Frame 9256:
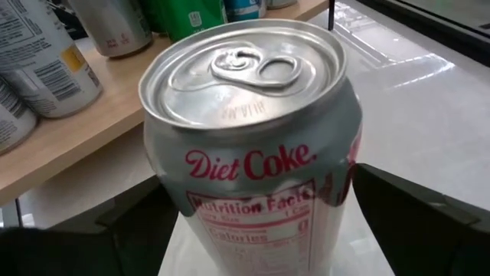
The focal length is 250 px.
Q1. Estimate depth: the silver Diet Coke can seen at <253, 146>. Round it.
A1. 0.06 m

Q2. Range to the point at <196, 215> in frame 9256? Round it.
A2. 0.08 m

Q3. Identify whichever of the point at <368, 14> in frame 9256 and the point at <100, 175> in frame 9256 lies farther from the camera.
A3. The point at <368, 14> in frame 9256

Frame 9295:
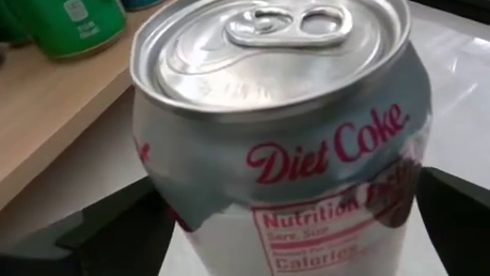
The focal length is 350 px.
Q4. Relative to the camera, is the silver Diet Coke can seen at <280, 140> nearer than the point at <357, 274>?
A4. Yes

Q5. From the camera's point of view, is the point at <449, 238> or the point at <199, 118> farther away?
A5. The point at <449, 238>

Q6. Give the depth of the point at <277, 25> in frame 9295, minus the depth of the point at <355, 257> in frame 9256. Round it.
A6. -0.06 m

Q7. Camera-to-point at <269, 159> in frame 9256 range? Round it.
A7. 0.06 m

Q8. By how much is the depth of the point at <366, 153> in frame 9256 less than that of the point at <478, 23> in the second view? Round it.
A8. 0.07 m

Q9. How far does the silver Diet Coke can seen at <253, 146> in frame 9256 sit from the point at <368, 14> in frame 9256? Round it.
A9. 0.42 m

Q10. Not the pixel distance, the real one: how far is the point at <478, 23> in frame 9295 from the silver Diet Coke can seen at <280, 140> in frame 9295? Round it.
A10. 0.29 m

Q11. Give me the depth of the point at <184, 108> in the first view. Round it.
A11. 0.07 m

